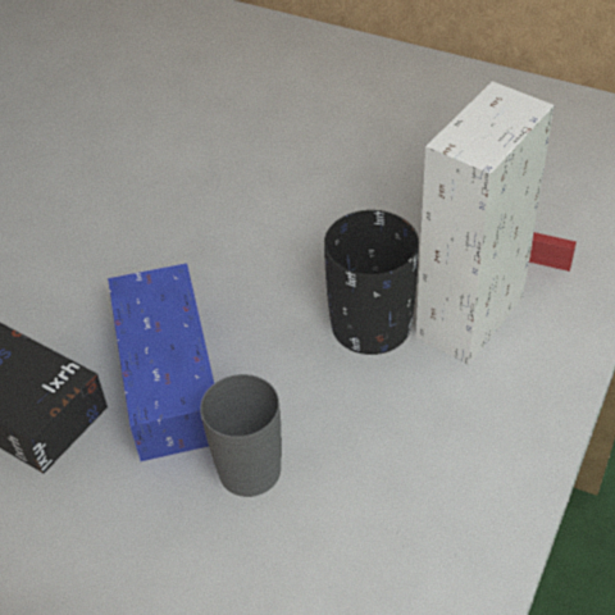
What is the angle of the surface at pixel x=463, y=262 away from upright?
~0°
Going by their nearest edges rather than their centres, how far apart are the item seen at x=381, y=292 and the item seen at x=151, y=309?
~13.0 centimetres
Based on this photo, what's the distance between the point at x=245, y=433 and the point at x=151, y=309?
~16.3 centimetres
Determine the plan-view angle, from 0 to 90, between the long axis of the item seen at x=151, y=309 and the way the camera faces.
~11°
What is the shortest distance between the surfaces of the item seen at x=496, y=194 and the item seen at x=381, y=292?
~0.4 centimetres
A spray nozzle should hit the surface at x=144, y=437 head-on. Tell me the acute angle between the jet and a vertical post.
~90°
